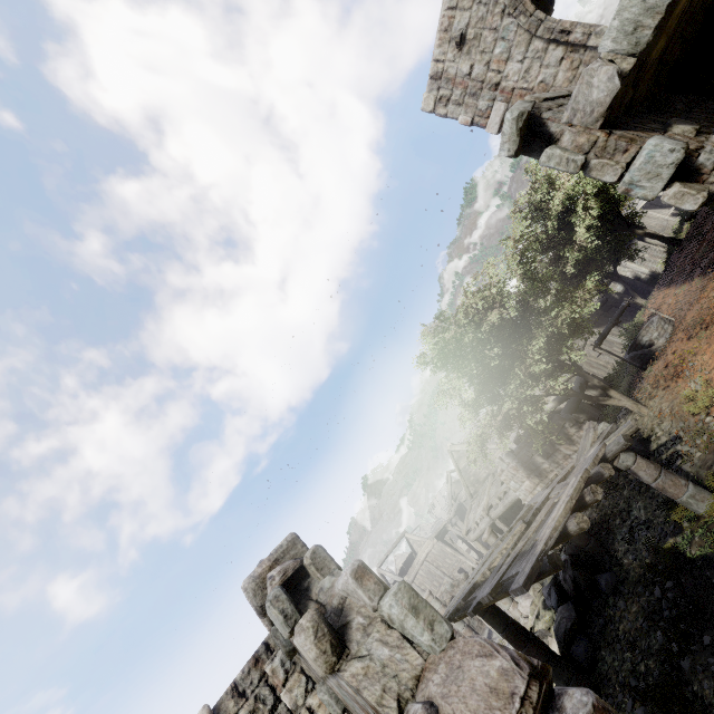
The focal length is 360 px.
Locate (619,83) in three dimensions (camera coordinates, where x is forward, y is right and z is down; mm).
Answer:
(3689, 2715, -2831)

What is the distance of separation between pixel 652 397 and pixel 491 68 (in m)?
10.8

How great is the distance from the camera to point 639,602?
8.30m

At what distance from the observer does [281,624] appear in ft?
10.5

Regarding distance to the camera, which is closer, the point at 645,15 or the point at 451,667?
the point at 451,667

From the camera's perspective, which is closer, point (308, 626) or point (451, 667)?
point (451, 667)

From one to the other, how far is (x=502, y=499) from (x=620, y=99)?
64.6 feet

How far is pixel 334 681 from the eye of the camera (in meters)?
3.17

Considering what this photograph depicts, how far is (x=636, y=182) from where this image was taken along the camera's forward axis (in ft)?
12.3

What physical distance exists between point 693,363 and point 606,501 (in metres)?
4.88

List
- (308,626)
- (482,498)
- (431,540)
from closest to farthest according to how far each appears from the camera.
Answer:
(308,626)
(482,498)
(431,540)

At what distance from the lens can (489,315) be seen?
11.2 metres

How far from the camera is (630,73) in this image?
3.72 metres

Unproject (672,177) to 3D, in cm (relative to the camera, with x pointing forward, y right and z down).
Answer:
(378, 334, -190)

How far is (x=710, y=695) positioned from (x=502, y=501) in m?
14.2

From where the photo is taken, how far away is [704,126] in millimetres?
4617

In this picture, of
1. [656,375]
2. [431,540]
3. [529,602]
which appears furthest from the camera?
[431,540]

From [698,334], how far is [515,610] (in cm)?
1253

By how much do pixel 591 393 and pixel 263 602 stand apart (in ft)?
76.7

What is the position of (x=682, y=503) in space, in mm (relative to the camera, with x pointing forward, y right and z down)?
(7781, 7088, 3198)

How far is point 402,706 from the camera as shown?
223 cm

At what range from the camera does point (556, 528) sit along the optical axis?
638 cm
